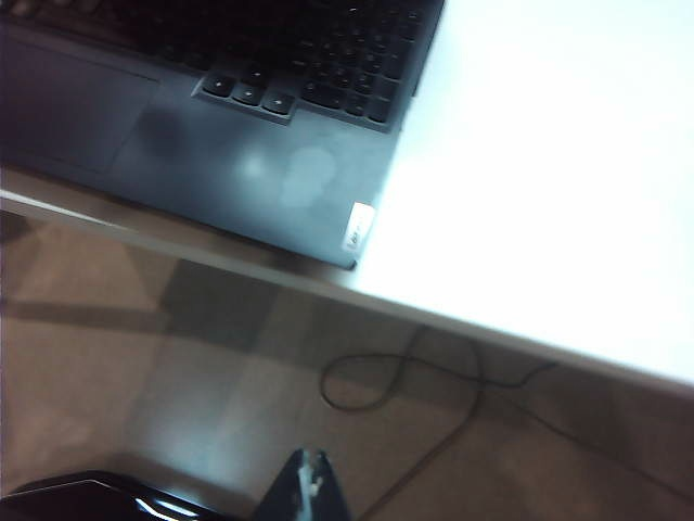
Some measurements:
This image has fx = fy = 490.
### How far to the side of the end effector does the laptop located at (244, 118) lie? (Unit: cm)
7 centimetres left, approximately.

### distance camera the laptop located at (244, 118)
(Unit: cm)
Around 31 centimetres.

